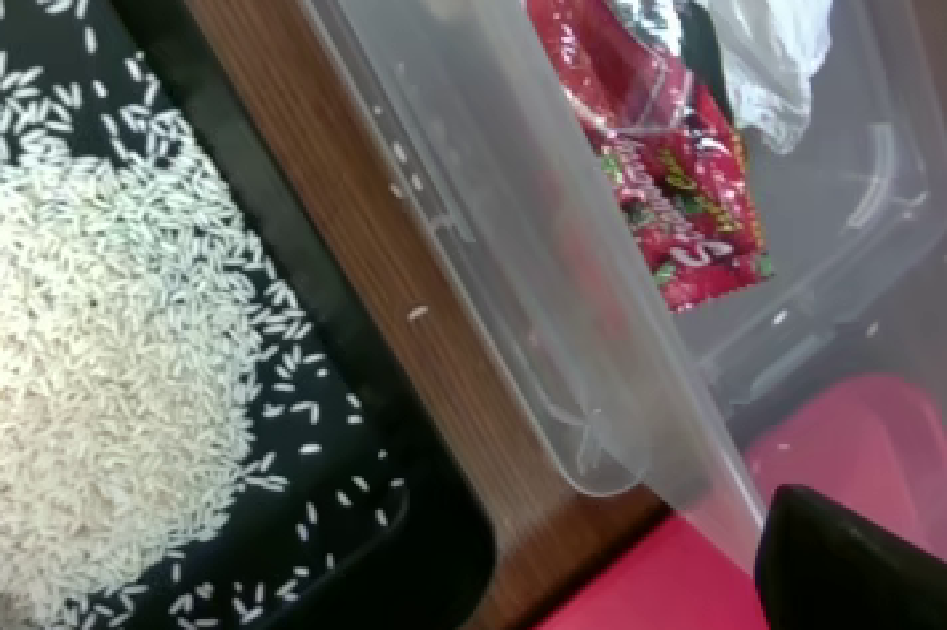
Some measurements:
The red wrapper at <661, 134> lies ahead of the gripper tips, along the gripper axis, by 15 cm.
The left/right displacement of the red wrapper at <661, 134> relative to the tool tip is 9 cm right.
